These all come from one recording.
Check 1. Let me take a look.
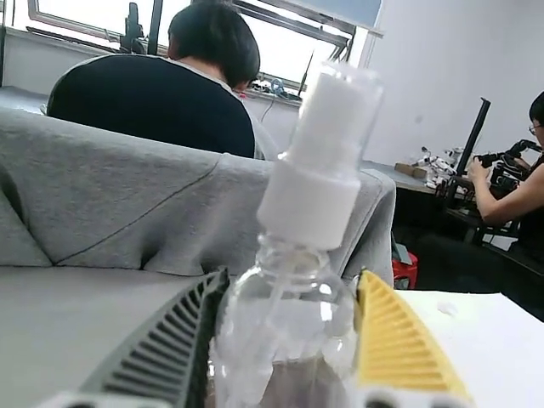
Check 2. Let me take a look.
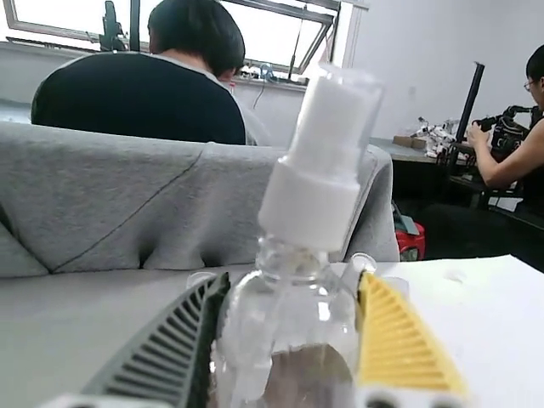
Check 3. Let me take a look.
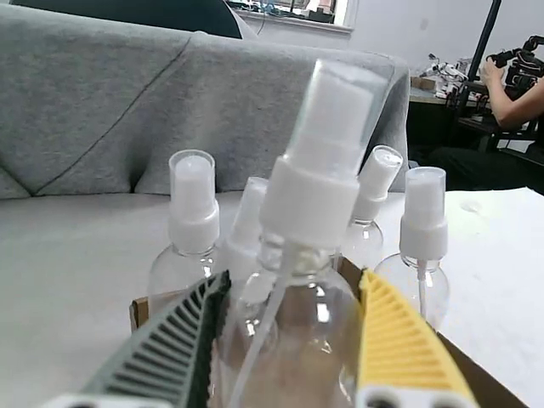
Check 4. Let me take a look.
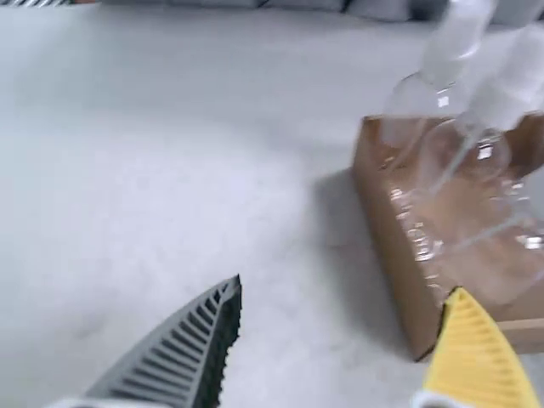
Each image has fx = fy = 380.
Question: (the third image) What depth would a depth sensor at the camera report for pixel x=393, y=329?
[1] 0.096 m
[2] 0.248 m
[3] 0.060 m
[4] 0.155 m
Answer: 1

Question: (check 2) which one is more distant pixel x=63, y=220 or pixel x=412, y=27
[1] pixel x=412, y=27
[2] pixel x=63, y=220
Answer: 1

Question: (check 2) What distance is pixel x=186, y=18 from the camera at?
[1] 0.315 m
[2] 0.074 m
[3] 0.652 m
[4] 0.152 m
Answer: 3

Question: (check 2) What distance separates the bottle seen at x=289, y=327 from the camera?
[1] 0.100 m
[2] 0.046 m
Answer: 1

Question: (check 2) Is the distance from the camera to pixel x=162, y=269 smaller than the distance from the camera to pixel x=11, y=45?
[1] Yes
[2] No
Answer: 1

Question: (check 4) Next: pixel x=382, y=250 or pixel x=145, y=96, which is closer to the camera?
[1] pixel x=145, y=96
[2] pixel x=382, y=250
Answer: 2

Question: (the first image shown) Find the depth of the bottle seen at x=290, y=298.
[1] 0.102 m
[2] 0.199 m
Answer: 1

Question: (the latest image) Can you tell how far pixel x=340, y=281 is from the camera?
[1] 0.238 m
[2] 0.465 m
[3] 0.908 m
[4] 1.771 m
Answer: 1

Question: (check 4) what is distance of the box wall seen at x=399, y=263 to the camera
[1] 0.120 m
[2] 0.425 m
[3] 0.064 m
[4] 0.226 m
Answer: 4

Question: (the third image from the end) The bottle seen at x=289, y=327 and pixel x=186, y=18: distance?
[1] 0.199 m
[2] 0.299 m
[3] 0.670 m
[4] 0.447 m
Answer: 3

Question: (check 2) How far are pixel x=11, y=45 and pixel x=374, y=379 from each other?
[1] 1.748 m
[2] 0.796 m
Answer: 1

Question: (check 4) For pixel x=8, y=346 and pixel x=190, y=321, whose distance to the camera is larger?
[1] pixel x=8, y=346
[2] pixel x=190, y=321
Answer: 1

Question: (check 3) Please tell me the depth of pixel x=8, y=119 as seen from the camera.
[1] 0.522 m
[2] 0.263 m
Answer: 2

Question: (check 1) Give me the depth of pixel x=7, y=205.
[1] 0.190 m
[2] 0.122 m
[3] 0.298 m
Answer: 3

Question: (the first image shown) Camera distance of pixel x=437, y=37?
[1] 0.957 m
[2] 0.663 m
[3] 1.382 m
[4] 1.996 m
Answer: 4

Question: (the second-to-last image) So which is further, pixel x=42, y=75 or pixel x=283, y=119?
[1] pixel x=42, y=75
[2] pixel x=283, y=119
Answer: 2

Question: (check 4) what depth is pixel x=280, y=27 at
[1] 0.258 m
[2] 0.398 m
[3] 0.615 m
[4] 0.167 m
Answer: 2

